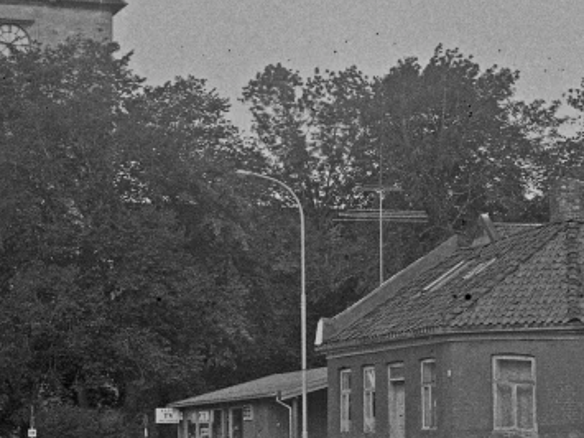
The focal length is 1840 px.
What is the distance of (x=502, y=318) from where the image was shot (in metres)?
47.3

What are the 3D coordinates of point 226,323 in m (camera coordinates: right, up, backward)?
(-2.67, -4.26, -75.57)

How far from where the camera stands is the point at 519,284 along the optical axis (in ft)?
159

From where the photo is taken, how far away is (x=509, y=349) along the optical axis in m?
47.3

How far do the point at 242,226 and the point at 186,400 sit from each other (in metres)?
7.72

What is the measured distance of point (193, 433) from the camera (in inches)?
3090

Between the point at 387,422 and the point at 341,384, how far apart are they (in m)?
4.67

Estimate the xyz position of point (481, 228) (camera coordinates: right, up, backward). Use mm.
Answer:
(6244, -299, -60706)

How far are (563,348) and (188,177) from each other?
1239 inches

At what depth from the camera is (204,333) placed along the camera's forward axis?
75445 millimetres

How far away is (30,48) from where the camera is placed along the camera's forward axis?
7841 cm

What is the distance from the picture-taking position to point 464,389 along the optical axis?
4723cm

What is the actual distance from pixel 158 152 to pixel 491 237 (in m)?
20.5

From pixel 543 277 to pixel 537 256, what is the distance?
1.12m

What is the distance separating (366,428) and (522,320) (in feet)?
27.1

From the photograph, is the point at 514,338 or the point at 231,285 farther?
the point at 231,285

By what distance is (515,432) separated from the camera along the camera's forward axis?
46.9 metres

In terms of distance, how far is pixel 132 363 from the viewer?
240 ft

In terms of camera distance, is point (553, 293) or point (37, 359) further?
point (37, 359)

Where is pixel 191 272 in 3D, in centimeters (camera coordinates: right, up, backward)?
(-400, -214, -7430)

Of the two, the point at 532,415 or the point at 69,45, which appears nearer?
the point at 532,415
